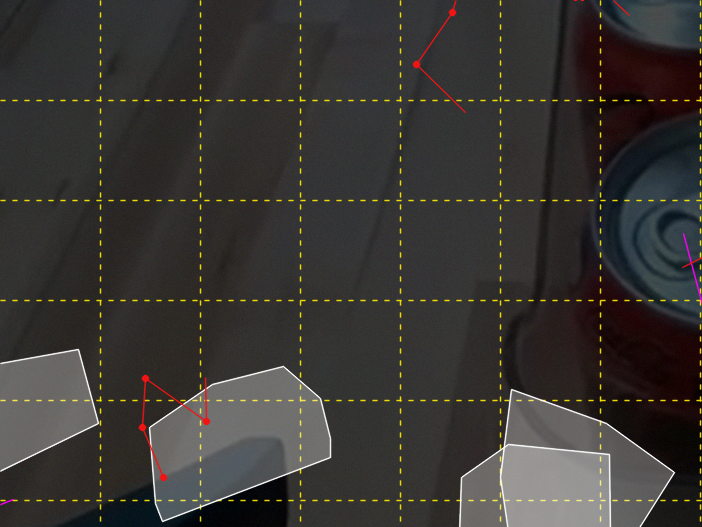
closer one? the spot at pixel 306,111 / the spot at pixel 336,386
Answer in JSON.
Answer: {"result": "spot at pixel 336,386"}
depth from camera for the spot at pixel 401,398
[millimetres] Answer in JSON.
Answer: {"result_mm": 315}
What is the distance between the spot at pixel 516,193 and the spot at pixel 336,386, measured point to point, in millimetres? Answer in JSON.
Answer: {"result_mm": 101}
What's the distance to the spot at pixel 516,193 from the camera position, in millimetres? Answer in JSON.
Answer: {"result_mm": 359}
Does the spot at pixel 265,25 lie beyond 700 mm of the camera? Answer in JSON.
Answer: {"result": false}
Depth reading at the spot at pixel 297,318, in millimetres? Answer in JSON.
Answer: {"result_mm": 347}
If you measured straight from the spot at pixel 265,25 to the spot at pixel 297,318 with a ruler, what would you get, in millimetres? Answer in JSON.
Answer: {"result_mm": 174}
